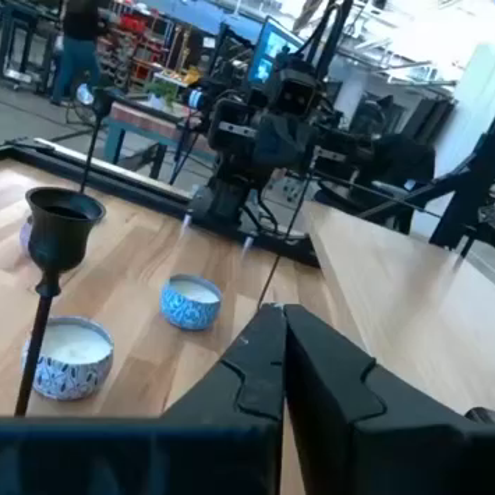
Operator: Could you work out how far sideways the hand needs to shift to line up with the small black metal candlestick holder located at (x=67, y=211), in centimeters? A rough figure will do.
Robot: About 9 cm to the left, I think.
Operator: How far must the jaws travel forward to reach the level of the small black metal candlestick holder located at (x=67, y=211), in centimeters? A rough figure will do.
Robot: That'd be 10 cm.
